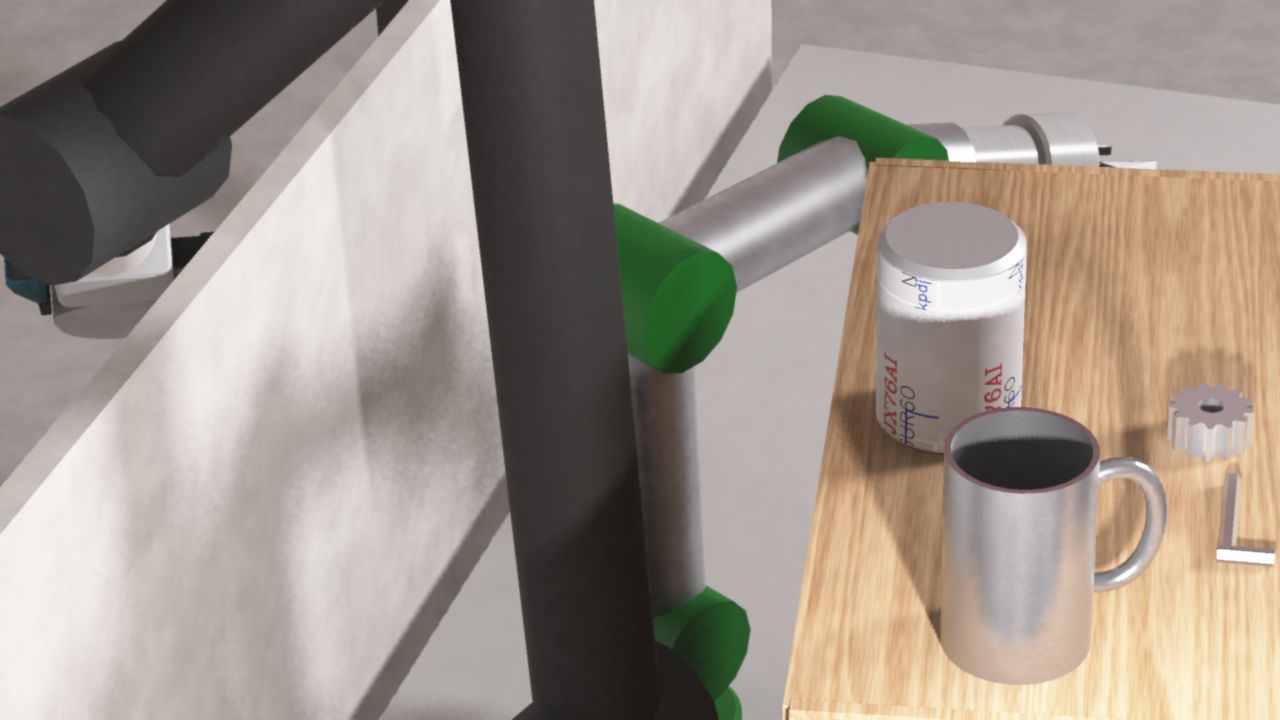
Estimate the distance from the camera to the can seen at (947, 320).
1.75 m
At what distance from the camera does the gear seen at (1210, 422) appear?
1.78 m
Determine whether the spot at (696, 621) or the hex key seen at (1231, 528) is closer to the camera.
The hex key seen at (1231, 528)
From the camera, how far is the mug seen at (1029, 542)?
1.59 m
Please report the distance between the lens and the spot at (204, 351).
2.06 m
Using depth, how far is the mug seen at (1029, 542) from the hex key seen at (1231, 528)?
0.17 m
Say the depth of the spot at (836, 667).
1.65 m
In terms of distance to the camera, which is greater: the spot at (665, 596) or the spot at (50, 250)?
The spot at (665, 596)
